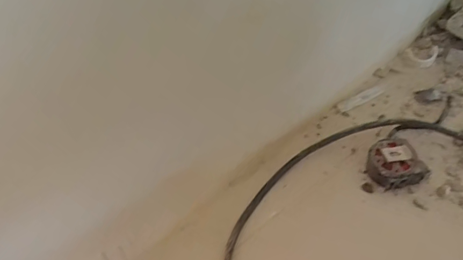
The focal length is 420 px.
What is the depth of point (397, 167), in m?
0.543
